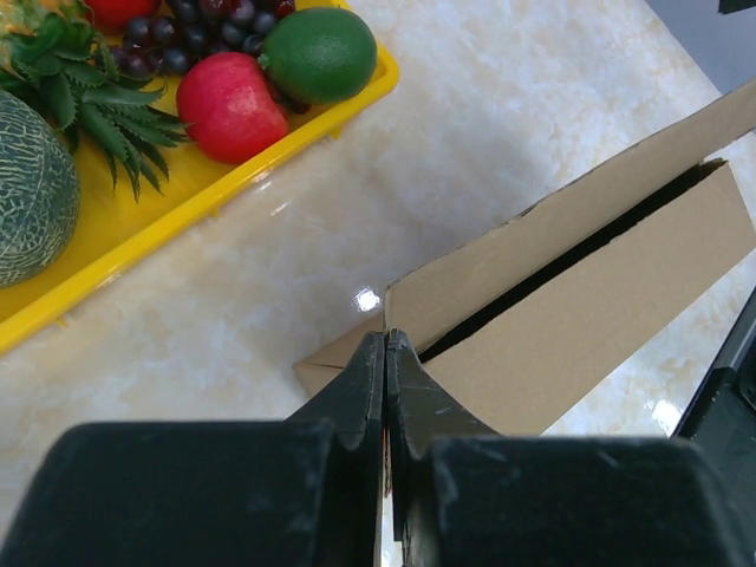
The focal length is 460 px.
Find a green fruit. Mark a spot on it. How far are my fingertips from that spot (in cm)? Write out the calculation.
Where the fingertips would meet: pixel (386, 343), depth ≈ 14.9 cm
Green fruit: pixel (40, 188), depth ≈ 24.3 cm
Forward = object depth - fingertip depth = 24.3 - 14.9 = 9.4 cm
Right of the fingertips ≈ -18.4 cm
Down from the fingertips ≈ -7.0 cm
Straight-line distance = sqrt(forward^2 + right^2 + down^2) = sqrt(9.4^2 + (-18.4)^2 + (-7.0)^2) = 21.8 cm
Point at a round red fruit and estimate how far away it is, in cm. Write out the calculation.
Location: (229, 111)
Edges: (186, 129), (268, 88)
Apparent size = sqrt((268 - 186)^2 + (129 - 88)^2) = 92 px
Physical size ≈ 6.2 cm
Depth = focal length * physical size / apparent size = 460 * 6.2 / 92 = 31.0 cm
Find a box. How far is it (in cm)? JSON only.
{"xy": [517, 319], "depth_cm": 20.1}
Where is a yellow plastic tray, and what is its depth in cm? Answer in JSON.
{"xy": [119, 230], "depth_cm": 32.9}
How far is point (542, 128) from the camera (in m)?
0.499
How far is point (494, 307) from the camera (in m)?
0.207
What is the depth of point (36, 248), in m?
0.252
